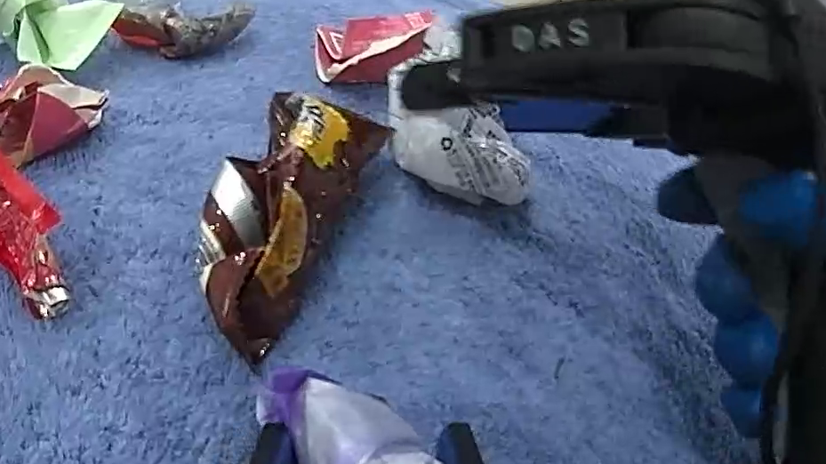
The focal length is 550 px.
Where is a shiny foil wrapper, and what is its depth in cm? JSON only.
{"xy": [274, 212], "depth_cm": 15.4}
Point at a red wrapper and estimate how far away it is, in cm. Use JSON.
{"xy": [31, 260], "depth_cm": 13.8}
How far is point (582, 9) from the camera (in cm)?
10.6
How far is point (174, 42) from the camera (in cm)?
24.4
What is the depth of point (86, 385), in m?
0.132
